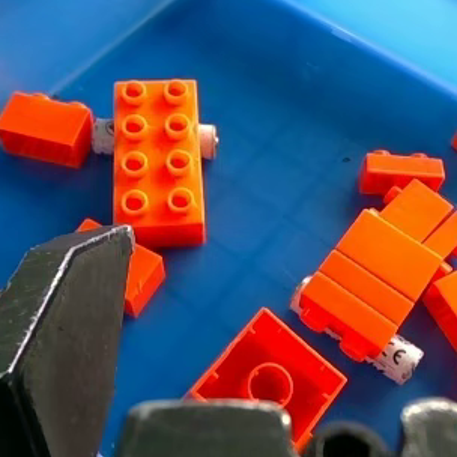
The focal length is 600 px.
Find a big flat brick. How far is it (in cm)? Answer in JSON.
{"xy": [160, 160], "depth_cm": 20.2}
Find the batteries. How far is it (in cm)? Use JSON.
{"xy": [399, 360], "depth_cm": 18.5}
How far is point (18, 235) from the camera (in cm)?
20.2
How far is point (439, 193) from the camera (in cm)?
23.5
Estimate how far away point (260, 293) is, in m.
0.20
